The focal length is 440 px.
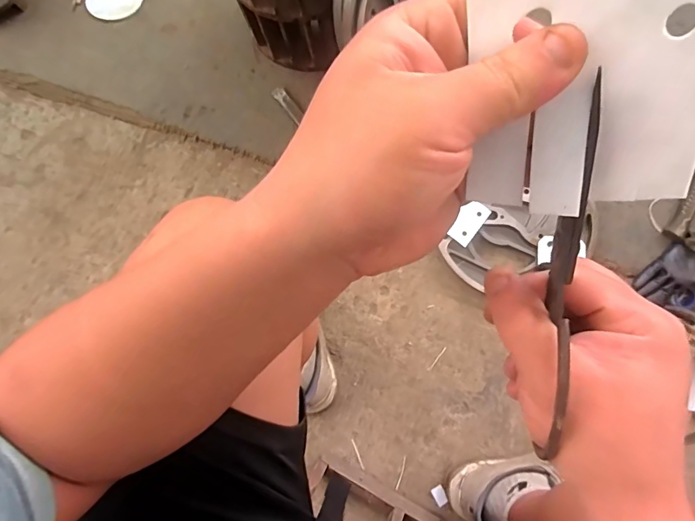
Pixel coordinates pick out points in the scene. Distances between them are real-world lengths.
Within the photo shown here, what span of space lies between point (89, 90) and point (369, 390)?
36.55 inches

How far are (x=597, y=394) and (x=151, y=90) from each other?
1.105m

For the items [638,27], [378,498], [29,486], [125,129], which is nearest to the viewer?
[638,27]

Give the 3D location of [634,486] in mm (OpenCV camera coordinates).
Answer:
(129, 101, 193)

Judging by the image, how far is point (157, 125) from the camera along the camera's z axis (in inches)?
39.54

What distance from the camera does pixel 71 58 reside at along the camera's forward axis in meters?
1.054

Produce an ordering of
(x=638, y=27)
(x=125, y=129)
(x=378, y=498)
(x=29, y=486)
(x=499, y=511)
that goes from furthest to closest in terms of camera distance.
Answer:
(x=125, y=129) > (x=378, y=498) > (x=499, y=511) > (x=29, y=486) > (x=638, y=27)

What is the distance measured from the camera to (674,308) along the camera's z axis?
0.854 metres

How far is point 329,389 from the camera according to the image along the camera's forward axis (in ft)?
2.665

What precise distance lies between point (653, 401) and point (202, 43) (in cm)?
112.5

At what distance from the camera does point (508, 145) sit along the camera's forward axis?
18.2 cm

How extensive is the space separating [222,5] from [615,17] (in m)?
1.128

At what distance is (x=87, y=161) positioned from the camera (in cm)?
100.5

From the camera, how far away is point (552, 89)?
15.0 centimetres

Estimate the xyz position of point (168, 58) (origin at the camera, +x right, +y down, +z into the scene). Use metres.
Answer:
(-0.421, -0.482, 1.042)

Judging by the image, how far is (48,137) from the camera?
1030mm

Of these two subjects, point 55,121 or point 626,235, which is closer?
point 626,235

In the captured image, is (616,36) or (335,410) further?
(335,410)

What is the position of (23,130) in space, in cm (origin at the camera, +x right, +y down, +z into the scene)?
(-73.8, -30.2, 104.2)

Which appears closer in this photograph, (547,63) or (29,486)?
(547,63)

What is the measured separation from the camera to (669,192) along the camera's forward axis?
0.577 feet

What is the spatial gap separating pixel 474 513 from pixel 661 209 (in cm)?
72.7

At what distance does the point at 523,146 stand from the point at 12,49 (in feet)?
4.282
